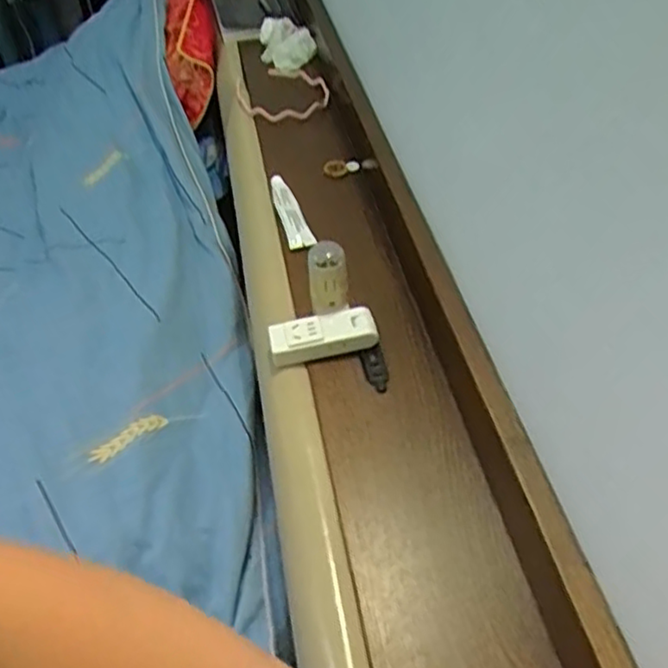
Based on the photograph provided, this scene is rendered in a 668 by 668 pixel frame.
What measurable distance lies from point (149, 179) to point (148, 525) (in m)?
0.618

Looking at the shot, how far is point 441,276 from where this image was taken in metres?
0.595

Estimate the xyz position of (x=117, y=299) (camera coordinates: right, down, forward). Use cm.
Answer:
(-28.0, -4.4, 89.4)

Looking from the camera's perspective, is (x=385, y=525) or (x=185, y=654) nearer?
(x=185, y=654)

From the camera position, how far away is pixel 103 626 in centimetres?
24.4

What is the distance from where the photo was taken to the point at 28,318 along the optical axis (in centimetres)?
95.8

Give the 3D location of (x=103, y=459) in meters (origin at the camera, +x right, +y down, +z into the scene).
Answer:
(-0.244, 0.133, 0.731)

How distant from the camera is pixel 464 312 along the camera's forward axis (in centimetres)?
57.2

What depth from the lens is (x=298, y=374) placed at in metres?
0.604

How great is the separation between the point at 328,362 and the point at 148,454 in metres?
0.254

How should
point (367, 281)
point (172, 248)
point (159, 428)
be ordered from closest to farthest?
point (367, 281)
point (159, 428)
point (172, 248)

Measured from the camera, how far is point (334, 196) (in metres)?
0.790

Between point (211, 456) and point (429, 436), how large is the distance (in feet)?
1.005

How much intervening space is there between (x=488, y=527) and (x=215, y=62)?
90.5 centimetres

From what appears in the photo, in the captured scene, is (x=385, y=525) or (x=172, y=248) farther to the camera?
(x=172, y=248)

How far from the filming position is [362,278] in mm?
670

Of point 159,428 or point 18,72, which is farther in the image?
point 18,72

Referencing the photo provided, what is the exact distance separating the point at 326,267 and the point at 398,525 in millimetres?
227

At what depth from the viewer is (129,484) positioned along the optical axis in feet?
2.307

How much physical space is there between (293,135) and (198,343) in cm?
30.0

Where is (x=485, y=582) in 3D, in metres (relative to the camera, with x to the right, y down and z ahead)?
(0.101, 0.165, 0.459)

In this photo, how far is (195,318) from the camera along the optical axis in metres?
0.895

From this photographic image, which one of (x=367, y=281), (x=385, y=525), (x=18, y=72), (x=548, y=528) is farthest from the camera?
(x=18, y=72)
